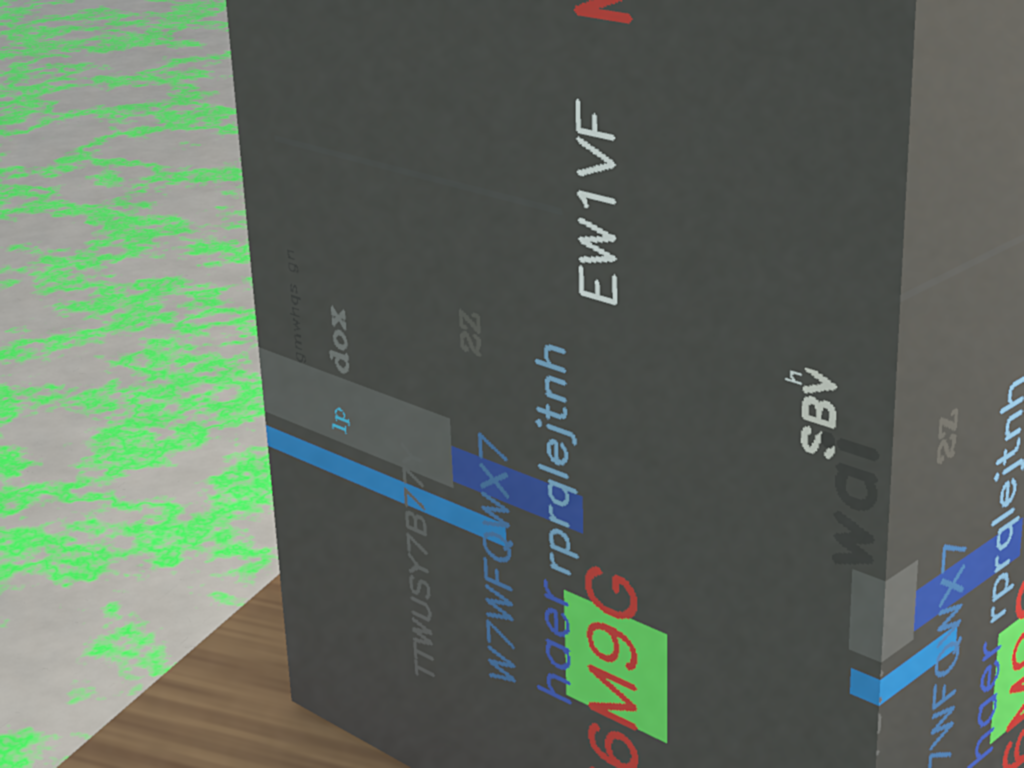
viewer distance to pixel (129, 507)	76 inches
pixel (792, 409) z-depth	12 inches
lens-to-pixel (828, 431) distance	12 inches
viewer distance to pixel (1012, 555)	14 inches
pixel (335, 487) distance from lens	16 inches
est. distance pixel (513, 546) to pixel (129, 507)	63 inches
